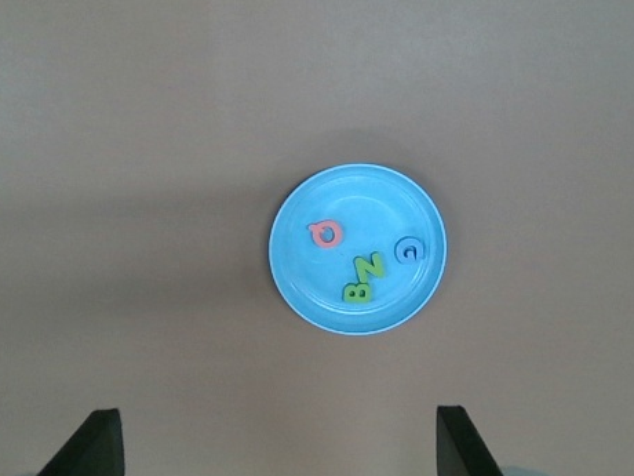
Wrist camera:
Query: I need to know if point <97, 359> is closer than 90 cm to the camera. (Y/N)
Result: Y
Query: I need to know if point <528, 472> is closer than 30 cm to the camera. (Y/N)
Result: N
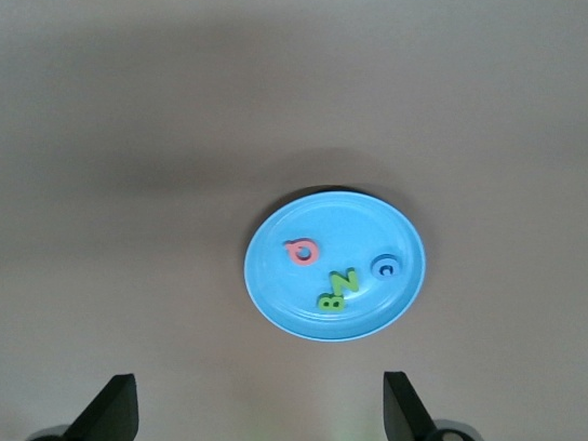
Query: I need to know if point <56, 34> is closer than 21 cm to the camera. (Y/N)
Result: N
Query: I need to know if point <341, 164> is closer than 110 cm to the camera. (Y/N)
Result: Y
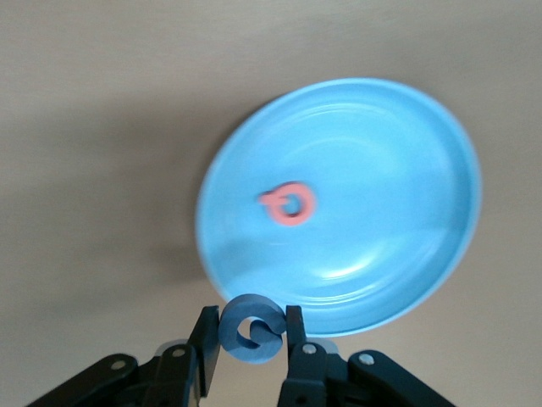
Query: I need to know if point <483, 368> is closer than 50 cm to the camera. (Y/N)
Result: Y
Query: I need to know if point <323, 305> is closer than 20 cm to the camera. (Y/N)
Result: N
